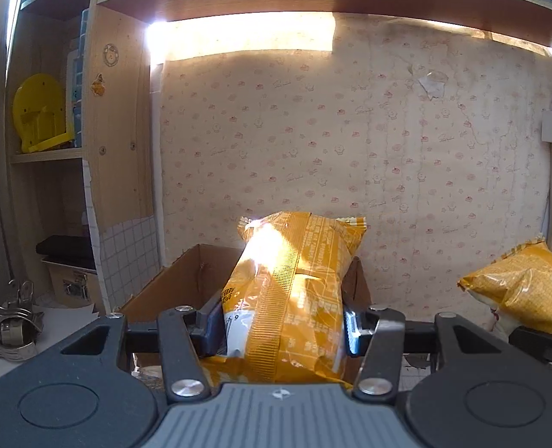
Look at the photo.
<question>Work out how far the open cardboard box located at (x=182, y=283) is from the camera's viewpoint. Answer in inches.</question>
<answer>15.4 in</answer>
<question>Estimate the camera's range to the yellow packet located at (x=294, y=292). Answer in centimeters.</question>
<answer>11.3 cm</answer>
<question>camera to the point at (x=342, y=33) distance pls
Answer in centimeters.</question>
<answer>33.6 cm</answer>
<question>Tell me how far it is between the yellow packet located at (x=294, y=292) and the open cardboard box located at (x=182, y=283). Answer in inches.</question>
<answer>12.2 in</answer>
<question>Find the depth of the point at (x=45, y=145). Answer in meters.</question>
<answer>0.341 m</answer>
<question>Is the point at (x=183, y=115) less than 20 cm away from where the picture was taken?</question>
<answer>no</answer>
